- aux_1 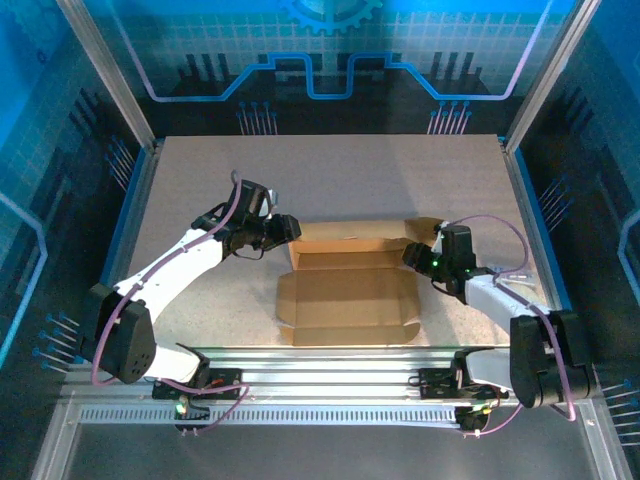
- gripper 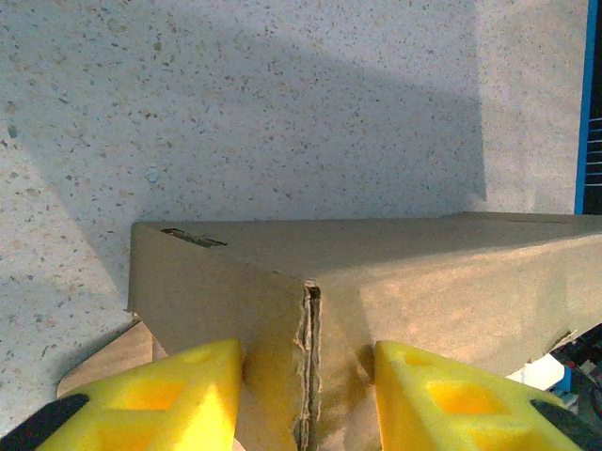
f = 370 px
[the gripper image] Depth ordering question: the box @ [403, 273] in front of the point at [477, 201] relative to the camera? Yes.
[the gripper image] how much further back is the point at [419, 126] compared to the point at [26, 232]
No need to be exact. Approximately 17 cm.
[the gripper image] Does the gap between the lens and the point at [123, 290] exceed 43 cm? No.
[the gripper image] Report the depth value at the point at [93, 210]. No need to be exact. Approximately 19 cm.
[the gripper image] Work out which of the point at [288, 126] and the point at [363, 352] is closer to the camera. The point at [363, 352].
